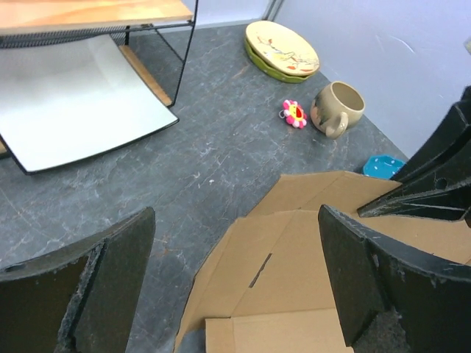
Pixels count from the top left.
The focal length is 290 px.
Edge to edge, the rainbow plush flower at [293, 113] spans 58 millimetres.
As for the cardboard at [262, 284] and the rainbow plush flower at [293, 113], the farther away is the rainbow plush flower.
